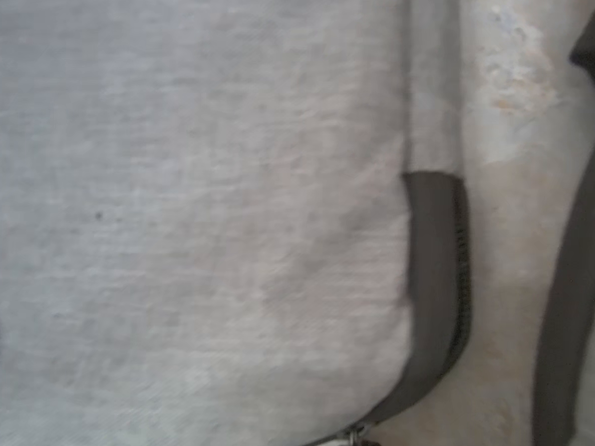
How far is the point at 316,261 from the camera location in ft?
0.27

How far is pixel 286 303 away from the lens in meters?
0.08

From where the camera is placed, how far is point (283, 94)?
8.8 centimetres

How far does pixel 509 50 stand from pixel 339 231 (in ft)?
0.24

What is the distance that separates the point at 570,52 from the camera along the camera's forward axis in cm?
8.9

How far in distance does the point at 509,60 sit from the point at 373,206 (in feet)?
0.20

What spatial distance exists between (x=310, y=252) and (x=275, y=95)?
3.7 cm

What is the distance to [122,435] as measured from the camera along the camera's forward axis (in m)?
0.10

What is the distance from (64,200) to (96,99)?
0.084 ft

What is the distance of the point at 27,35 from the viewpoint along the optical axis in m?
0.11

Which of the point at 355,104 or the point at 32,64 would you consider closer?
the point at 355,104

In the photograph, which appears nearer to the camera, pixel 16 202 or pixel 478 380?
pixel 478 380

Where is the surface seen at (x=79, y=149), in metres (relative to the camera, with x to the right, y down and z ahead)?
(-0.055, -0.017, 0.102)

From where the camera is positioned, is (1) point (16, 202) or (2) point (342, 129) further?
(1) point (16, 202)

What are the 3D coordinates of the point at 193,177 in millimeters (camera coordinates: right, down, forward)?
(-24, -10, 90)

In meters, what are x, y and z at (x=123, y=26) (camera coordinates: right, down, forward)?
(-0.043, -0.046, 0.102)

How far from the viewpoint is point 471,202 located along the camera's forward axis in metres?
0.09

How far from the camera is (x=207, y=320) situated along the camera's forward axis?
0.09 meters

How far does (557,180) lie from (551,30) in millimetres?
43

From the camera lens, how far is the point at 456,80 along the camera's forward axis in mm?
95
